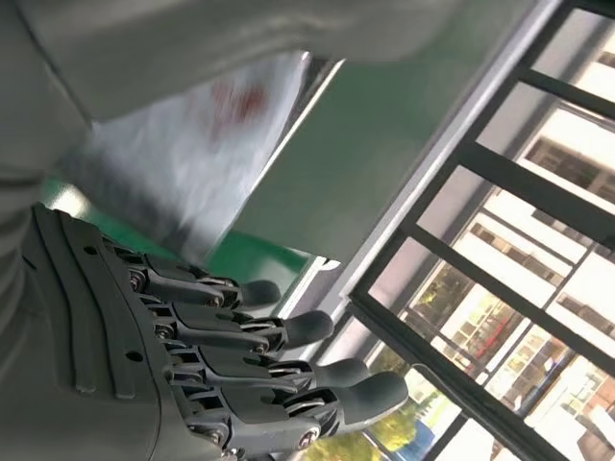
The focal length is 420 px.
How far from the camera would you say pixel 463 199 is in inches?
102.41

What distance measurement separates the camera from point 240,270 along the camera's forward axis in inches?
24.35

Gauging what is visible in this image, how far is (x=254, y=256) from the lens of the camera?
24.56 inches

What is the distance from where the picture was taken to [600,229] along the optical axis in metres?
2.183

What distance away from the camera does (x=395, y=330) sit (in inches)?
102.64

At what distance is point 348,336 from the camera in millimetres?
2815

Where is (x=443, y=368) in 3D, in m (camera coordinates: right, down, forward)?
(0.815, 0.827, 2.452)

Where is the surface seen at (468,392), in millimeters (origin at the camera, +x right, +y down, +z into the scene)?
(938, 944, 2373)

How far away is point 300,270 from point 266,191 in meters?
0.299

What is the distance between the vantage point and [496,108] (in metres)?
2.555

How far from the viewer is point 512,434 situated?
7.332 feet

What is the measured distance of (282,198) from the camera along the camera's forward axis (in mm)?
487

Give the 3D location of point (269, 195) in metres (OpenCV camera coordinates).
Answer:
(-0.042, -0.039, 0.467)
